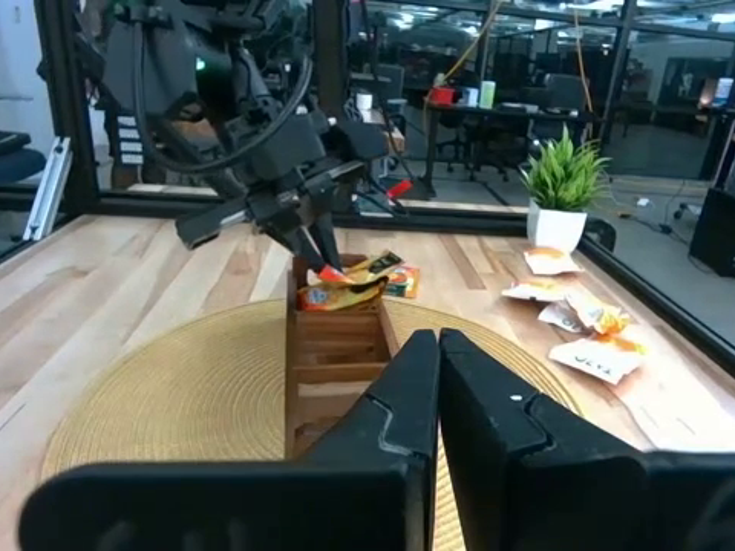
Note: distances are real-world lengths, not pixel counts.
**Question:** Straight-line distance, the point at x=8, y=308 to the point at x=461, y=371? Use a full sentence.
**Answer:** The direct distance between the point at x=8, y=308 and the point at x=461, y=371 works out to 0.505 metres.

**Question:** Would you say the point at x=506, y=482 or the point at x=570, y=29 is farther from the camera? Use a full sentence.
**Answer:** Of the point at x=506, y=482 and the point at x=570, y=29, the camera is farther from the point at x=570, y=29.

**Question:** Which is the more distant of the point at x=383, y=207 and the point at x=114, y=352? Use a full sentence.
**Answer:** Of the two, the point at x=383, y=207 and the point at x=114, y=352, the farther is the point at x=383, y=207.

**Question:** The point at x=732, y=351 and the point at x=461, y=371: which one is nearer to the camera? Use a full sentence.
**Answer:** Between the point at x=461, y=371 and the point at x=732, y=351, the nearer to the camera turns out to be the point at x=461, y=371.

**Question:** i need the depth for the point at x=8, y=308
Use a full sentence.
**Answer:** Seen from the camera, the point at x=8, y=308 lies at a depth of 0.461 metres.

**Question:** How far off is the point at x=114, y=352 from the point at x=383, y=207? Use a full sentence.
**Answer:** A string stretched from the point at x=383, y=207 to the point at x=114, y=352 would measure 0.428 metres.

